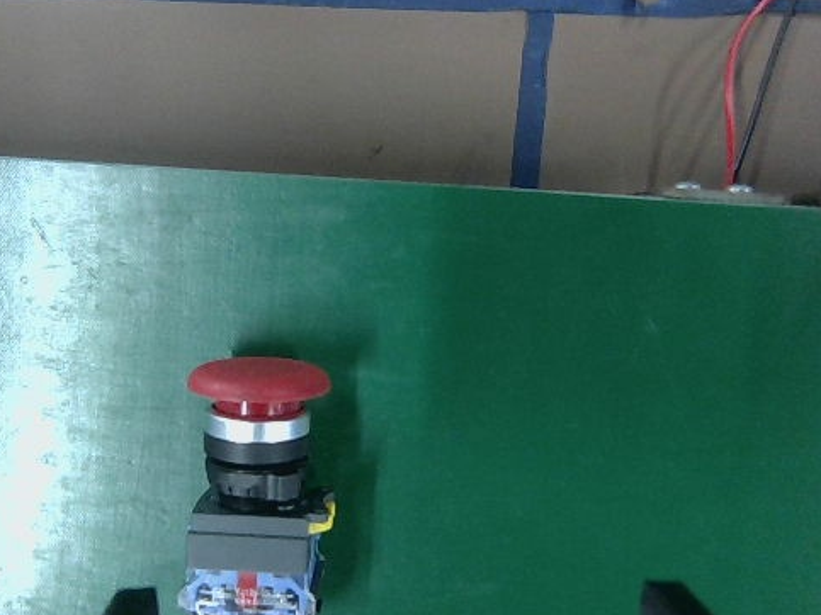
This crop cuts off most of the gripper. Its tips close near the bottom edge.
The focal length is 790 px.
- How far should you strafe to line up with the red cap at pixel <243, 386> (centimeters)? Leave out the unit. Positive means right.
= -3.7
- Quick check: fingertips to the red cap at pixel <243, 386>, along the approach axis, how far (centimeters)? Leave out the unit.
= 5.6
